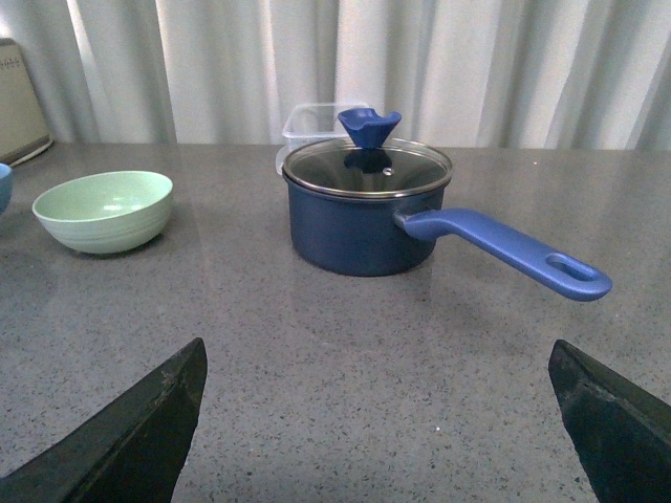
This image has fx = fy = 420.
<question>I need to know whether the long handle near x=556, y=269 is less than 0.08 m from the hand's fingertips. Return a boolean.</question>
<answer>false</answer>
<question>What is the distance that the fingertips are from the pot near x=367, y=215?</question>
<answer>10.5 in</answer>
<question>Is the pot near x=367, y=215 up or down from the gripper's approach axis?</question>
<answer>down</answer>
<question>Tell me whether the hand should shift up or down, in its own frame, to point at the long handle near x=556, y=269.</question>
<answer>down</answer>
